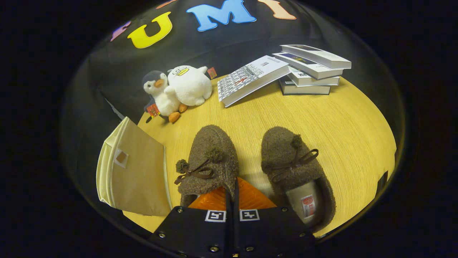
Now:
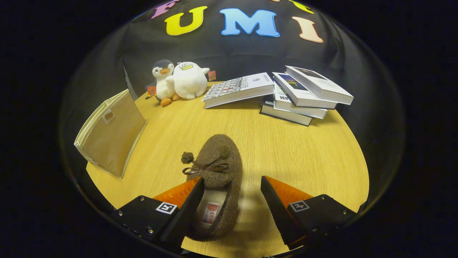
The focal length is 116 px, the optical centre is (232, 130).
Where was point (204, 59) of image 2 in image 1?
[193, 60]
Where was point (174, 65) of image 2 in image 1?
[165, 74]
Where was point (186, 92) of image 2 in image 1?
[194, 98]
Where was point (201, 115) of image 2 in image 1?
[226, 116]
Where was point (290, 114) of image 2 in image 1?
[312, 88]
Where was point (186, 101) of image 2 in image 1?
[197, 108]
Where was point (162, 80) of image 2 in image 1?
[160, 94]
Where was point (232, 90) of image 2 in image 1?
[249, 80]
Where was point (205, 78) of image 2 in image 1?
[207, 77]
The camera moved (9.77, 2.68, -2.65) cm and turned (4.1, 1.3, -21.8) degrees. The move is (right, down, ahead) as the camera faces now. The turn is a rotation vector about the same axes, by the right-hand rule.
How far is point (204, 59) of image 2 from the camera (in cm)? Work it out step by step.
Same point in image 1: (193, 60)
Lens distortion: too large to triangulate
Estimated depth: about 55.1 cm
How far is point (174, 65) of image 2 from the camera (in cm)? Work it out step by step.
Same point in image 1: (165, 74)
Lens distortion: too large to triangulate
Estimated depth: about 38.3 cm
